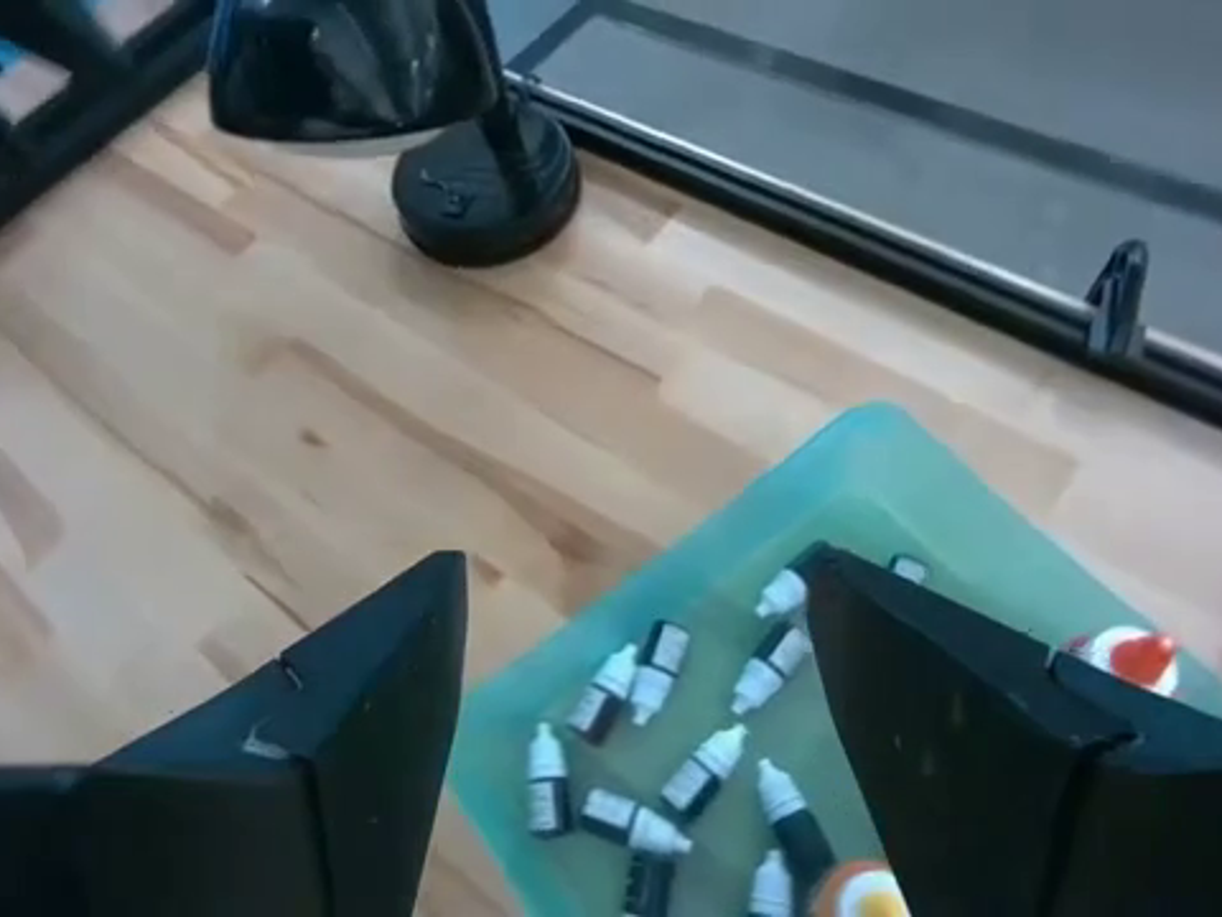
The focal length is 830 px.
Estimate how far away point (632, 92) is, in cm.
197.4
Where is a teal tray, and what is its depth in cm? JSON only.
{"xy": [871, 492], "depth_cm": 42.8}
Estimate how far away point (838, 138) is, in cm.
179.9
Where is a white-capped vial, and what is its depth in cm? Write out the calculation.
Position in the image: (691, 788)
Edges: (672, 810), (744, 727)
Size in the image = sqrt((744 - 672)^2 + (810 - 727)^2) = 110 px
Real size ≈ 4.9 cm
Distance = focal length * real size / size in the image = 830 * 4.9 / 110 = 37.0 cm
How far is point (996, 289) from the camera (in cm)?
46.6
